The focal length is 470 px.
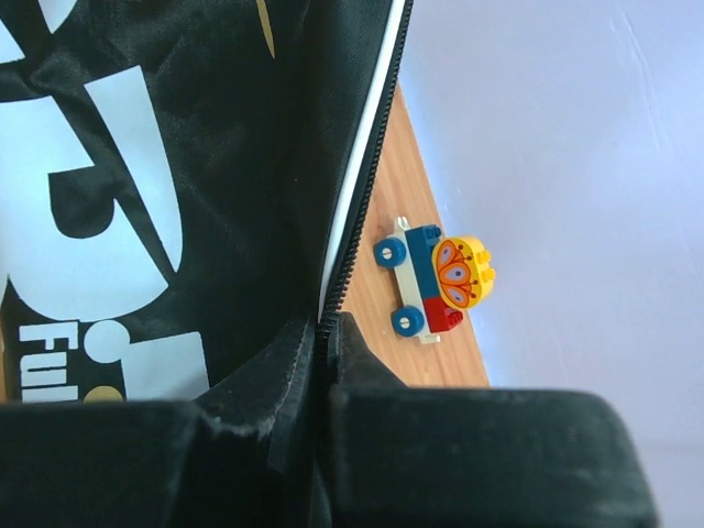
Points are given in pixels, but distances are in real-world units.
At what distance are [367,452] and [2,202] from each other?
0.18 metres

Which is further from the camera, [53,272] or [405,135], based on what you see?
[405,135]

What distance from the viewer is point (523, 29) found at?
508mm

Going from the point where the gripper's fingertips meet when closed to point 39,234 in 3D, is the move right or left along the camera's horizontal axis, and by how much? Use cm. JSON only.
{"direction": "left", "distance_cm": 10.1}

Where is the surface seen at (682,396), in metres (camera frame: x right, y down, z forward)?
(0.363, 0.146, 0.520)

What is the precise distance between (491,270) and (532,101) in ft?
0.75

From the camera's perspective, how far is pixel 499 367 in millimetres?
609

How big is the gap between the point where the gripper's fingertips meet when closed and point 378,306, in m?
0.27

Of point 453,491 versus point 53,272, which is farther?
point 53,272

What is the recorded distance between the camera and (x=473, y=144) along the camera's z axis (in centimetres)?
56.1

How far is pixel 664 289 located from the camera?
504mm

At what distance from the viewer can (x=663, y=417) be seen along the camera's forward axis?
533 millimetres

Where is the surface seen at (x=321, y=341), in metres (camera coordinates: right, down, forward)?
(-0.007, 0.018, 0.112)

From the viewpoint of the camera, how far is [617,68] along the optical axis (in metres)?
0.48

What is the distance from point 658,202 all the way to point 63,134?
0.53 meters

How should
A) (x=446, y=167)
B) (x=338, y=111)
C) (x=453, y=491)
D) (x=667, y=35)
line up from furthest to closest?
(x=446, y=167) > (x=667, y=35) > (x=338, y=111) > (x=453, y=491)

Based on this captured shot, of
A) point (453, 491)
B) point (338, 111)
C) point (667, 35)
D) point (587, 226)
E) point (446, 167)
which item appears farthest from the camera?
point (446, 167)

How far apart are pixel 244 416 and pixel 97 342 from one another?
0.389 ft

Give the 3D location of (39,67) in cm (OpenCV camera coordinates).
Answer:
(-11.7, -7.3, 17.2)

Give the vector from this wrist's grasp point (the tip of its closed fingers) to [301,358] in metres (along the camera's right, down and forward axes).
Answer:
(-0.002, 0.003, -0.049)

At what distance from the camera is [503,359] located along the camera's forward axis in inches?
23.81

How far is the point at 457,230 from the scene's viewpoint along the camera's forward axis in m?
0.59

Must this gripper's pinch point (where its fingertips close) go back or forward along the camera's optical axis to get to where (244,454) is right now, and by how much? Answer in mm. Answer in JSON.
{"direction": "back", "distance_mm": 101}

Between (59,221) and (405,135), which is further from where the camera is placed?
(405,135)

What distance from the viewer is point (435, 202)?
578mm

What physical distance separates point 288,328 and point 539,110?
0.49 m
